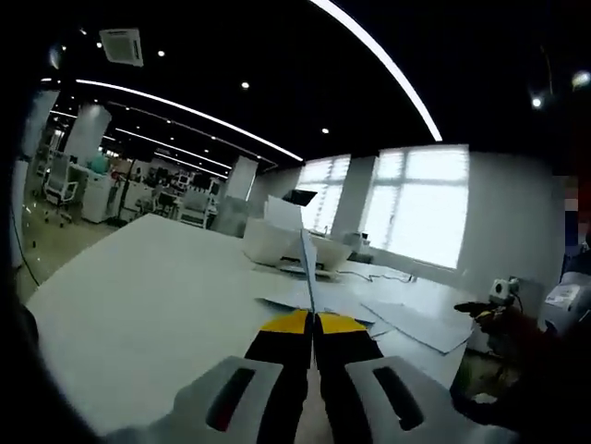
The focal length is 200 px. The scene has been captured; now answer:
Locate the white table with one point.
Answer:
(139, 296)

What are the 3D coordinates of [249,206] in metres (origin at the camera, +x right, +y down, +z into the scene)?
(-0.513, -0.125, 1.615)

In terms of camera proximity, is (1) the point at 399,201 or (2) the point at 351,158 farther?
(2) the point at 351,158

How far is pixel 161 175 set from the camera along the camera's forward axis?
4.797m

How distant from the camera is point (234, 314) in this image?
267mm

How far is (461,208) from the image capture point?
196.8cm

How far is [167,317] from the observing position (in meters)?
0.178

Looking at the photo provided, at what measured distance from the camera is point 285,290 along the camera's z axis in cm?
47.2

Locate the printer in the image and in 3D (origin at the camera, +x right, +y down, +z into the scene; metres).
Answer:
(278,248), at (-0.107, 0.092, 0.660)

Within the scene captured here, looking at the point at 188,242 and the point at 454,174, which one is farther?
the point at 454,174

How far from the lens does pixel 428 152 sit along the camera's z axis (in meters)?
2.524

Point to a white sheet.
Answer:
(305, 264)

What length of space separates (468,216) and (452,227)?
0.909 ft

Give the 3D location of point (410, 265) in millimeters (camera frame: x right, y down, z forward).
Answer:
(1374, 593, 2355)

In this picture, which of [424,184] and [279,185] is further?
[279,185]

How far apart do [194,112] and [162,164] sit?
10.294 feet

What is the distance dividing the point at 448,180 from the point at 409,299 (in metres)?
2.319

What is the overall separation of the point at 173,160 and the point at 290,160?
3.989 metres

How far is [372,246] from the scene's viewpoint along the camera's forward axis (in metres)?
2.939

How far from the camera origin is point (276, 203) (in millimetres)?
995
